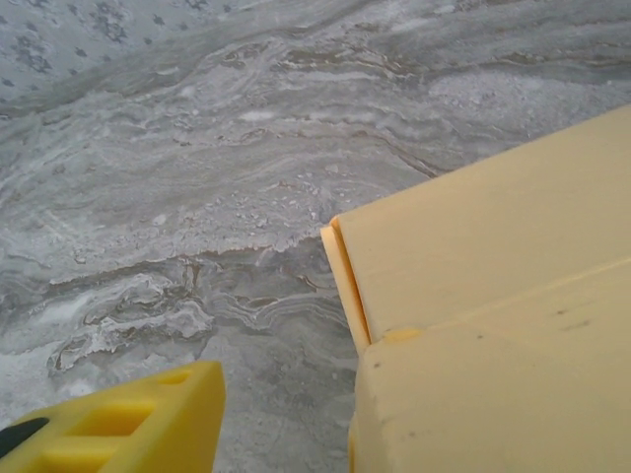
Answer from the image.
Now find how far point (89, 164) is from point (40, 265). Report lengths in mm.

About 112 millimetres, straight-line.

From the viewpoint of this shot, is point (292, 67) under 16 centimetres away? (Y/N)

N

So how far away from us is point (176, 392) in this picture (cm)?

Estimated at 7.3 centimetres.

